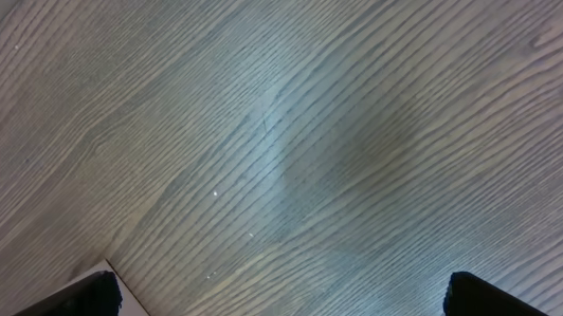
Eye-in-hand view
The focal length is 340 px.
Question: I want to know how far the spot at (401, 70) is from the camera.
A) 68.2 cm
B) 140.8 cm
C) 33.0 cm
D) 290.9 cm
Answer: C

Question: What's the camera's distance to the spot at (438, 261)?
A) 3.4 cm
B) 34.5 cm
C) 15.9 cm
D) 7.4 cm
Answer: B

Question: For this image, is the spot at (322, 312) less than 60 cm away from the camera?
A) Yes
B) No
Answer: A

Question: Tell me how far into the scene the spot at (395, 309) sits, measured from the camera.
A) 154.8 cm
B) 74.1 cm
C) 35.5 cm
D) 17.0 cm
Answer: C

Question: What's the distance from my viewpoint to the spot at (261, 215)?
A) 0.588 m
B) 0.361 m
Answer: B

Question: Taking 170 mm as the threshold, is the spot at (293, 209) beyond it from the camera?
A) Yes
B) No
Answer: A

